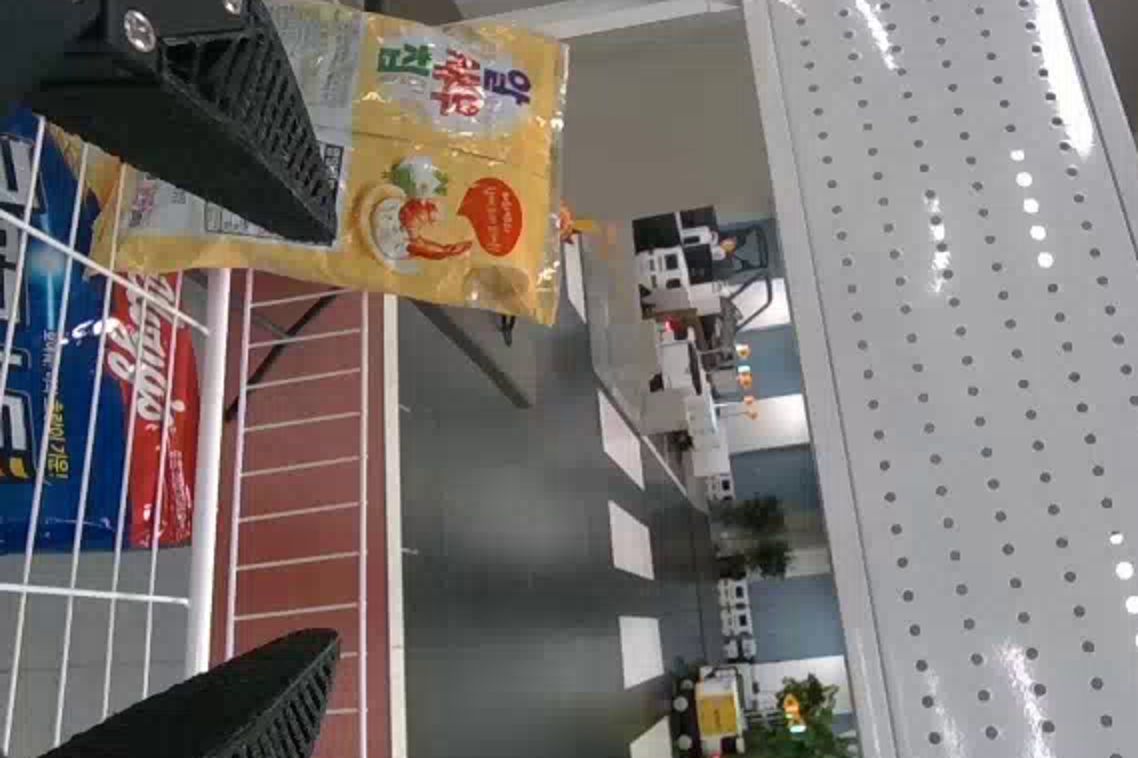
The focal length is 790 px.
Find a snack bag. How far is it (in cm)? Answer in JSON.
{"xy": [437, 125], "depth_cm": 44.0}
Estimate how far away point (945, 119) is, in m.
0.435
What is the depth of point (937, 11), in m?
0.456
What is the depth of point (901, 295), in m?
0.412
